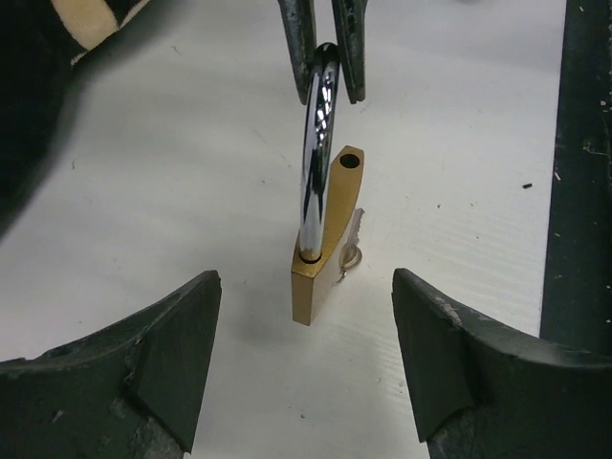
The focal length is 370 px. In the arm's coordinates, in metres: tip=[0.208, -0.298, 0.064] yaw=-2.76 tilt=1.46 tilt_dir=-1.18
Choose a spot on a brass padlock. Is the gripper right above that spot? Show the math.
Brass padlock: pixel (326, 252)
Where the gripper would land: (305, 276)
Gap right in the image ≈ 0.009 m
Gap up in the image ≈ 0.004 m
Image right, in the arm's axes = (cos(yaw), sin(yaw)) = (cos(-2.76), sin(-2.76)) = (-0.928, -0.372)
Image up, in the arm's axes = (-sin(yaw), cos(yaw)) = (0.372, -0.928)
Move = gap right * image right + gap up * image up = 0.009 * (-0.928, -0.372) + 0.004 * (0.372, -0.928) = (-0.007, -0.007) m
New position = tip + move = (0.208, -0.298) + (-0.007, -0.007) = (0.201, -0.305) m
Distance to move = sqrt((-0.007)^2 + (-0.007)^2) = 0.010 m
Lined up (within 0.02 m)? 0.010 < 0.02, so yes
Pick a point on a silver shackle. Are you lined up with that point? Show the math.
Silver shackle: pixel (326, 66)
Where the gripper would land: (305, 276)
Gap right in the image ≈ 0.013 m
Gap up in the image ≈ 0.025 m
Image right, in the arm's axes = (cos(yaw), sin(yaw)) = (cos(-2.76), sin(-2.76)) = (-0.928, -0.372)
Image up, in the arm's axes = (-sin(yaw), cos(yaw)) = (0.372, -0.928)
Move = gap right * image right + gap up * image up = 0.013 * (-0.928, -0.372) + 0.025 * (0.372, -0.928) = (-0.003, -0.028) m
New position = tip + move = (0.208, -0.298) + (-0.003, -0.028) = (0.205, -0.326) m
Distance to move = sqrt((-0.003)^2 + (-0.028)^2) = 0.028 m
Lined up (within 0.02 m)? 0.028 >= 0.02, so no
